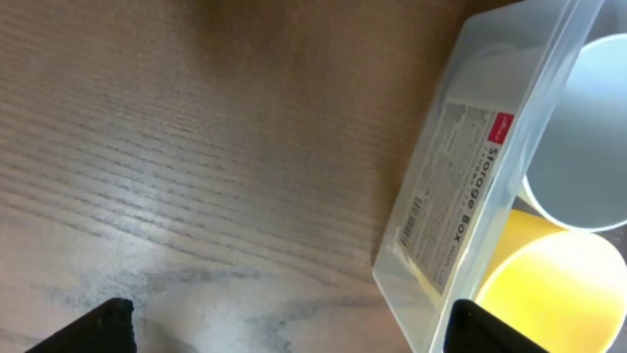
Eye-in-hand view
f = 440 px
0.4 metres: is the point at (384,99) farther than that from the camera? nope
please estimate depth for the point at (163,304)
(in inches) 9.7
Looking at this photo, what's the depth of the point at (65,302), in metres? 0.233
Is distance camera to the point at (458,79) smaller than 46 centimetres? yep
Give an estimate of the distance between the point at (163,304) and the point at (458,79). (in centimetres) 20.5
